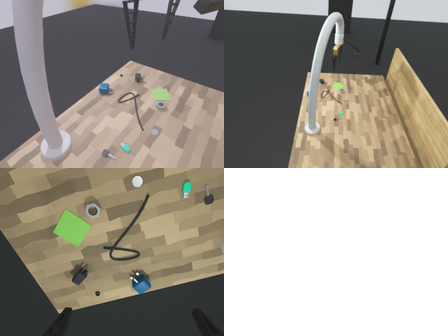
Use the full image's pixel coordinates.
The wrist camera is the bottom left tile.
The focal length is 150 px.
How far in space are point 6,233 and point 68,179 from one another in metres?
0.212

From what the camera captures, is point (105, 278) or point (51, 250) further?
point (105, 278)

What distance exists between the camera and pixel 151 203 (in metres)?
0.348

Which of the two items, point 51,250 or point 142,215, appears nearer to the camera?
point 142,215

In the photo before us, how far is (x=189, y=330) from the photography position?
168.0cm

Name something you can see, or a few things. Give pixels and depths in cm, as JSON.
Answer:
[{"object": "plug", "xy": [186, 189], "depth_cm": 32.3}, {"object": "nut", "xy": [91, 214], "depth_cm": 35.7}, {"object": "coin", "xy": [137, 181], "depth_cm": 32.7}, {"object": "key", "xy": [208, 196], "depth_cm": 33.0}, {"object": "tile", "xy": [72, 228], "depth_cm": 38.4}, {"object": "charger", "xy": [140, 283], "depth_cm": 41.2}]

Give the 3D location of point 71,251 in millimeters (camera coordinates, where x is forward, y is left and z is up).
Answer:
(416, 107, 2)

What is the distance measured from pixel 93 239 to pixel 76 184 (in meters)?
0.132

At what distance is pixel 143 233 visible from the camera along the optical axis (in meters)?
0.382

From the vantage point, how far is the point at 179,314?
1.574 m

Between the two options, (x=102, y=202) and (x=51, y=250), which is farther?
(x=51, y=250)

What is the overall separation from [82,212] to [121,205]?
93mm

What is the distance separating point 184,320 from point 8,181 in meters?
1.875

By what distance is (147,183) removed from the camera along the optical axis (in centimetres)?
32.9

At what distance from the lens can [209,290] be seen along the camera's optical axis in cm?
140.8

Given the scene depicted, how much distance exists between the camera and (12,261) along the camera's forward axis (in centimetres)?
135.9

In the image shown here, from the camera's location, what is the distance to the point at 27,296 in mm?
1534

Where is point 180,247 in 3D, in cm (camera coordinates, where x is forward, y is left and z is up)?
(39.4, -18.5, 1.3)
